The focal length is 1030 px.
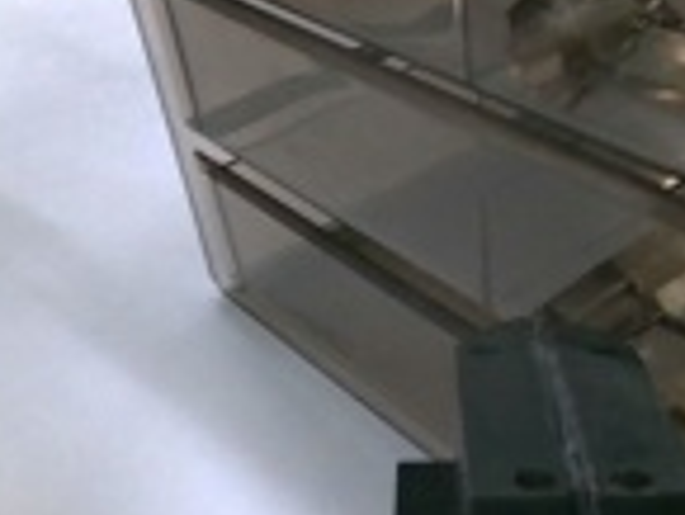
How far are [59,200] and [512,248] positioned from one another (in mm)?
170

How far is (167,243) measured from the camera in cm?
23.1

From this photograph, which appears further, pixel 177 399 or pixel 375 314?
pixel 177 399

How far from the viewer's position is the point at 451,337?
14.2cm

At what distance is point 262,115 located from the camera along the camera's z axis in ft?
0.531

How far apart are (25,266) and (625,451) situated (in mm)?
180

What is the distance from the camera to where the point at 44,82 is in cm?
30.9

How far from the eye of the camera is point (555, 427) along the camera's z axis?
0.274ft

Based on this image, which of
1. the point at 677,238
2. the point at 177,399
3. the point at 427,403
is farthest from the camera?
the point at 177,399

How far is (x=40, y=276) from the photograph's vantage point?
229 millimetres

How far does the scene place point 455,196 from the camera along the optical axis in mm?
115

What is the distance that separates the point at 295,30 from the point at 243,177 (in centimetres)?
4.1

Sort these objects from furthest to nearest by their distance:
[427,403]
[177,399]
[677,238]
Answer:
[177,399] → [427,403] → [677,238]

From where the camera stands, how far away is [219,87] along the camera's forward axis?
0.169 m

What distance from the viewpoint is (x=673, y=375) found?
92 millimetres

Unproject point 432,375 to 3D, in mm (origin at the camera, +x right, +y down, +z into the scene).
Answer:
(14, 18, 153)

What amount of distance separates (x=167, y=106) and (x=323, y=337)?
0.049 m

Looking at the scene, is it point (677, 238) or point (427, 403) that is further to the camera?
point (427, 403)

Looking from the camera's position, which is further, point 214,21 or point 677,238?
point 214,21

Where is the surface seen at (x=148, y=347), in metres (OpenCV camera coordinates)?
(-0.037, 0.018, 0.202)

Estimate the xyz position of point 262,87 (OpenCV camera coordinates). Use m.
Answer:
(-0.011, -0.025, 0.158)

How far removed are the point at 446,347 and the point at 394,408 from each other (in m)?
0.028
